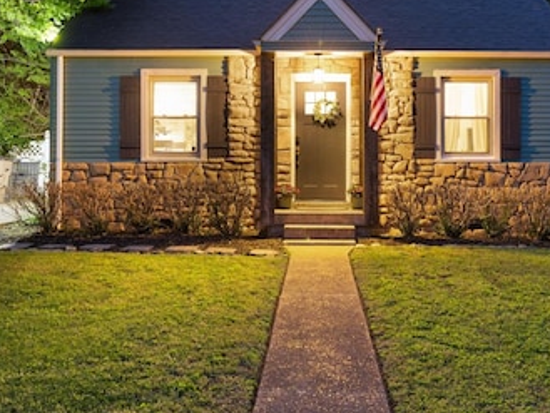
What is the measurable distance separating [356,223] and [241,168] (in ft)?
6.95

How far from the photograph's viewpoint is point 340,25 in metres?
10.6

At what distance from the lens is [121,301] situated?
248 inches

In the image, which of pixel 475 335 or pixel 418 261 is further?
pixel 418 261

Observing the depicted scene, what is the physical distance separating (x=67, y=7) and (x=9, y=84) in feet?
19.3

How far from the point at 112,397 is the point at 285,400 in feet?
3.15

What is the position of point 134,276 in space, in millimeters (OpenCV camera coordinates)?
(-1441, 715, 7415)

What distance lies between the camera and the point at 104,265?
26.5 ft

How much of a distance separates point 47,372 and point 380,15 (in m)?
9.31

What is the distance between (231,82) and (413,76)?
9.70 ft

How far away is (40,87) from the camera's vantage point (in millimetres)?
18656

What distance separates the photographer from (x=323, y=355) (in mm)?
4828

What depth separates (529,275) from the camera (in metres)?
7.40

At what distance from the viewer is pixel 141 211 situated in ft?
34.5

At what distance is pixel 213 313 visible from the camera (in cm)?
589

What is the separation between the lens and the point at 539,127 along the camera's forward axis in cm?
1131

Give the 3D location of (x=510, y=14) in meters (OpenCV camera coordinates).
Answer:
(4.20, -3.42, 12.09)

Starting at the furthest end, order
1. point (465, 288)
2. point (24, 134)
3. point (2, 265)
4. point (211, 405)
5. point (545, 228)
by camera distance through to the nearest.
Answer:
point (24, 134)
point (545, 228)
point (2, 265)
point (465, 288)
point (211, 405)

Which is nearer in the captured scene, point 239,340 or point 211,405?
point 211,405

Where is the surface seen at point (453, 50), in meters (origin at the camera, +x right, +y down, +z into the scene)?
(2.86, -2.48, 10.94)

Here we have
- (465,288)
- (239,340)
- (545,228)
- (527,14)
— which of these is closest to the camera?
(239,340)

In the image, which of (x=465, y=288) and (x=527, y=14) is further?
(x=527, y=14)

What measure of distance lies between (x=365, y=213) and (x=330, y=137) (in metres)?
2.12
